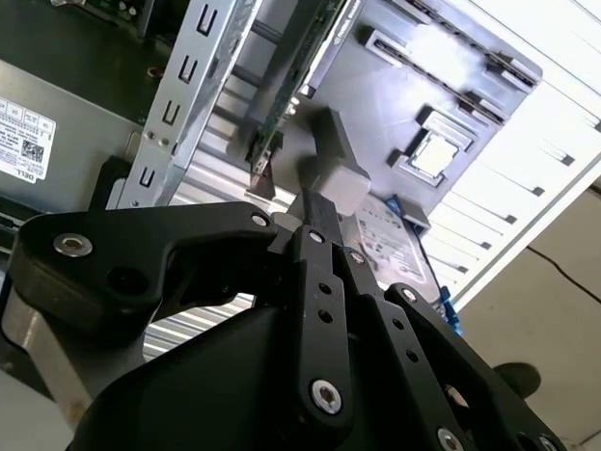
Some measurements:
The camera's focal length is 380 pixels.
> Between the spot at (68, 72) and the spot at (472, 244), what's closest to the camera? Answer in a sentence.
Between the spot at (68, 72) and the spot at (472, 244), the lens is nearest to the spot at (68, 72).
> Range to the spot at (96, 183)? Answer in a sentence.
The z-distance from the camera to the spot at (96, 183) is 19.7 centimeters.
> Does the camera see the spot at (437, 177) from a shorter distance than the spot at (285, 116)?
no
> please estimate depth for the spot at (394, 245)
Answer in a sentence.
The spot at (394, 245) lies at roughly 32.0 centimeters from the camera.
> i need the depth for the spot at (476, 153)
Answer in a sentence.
In this image, the depth of the spot at (476, 153) is roughly 36.7 centimeters.
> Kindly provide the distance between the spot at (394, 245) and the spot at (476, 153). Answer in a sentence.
The direct distance between the spot at (394, 245) and the spot at (476, 153) works out to 13.4 centimeters.
